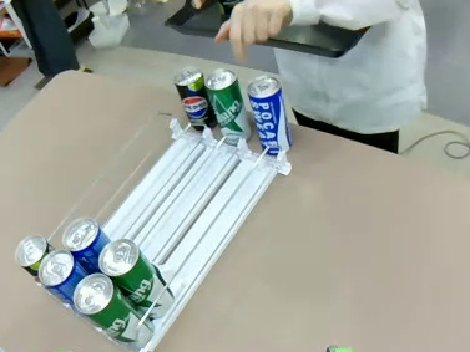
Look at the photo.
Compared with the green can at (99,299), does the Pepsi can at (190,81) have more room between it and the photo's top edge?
No

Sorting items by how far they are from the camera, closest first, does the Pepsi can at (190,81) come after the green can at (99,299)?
Yes

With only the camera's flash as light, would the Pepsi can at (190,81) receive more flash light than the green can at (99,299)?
No

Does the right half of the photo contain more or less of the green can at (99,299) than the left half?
Less

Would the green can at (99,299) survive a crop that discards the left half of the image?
No

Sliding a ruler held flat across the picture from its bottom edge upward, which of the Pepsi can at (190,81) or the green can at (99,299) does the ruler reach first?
The green can

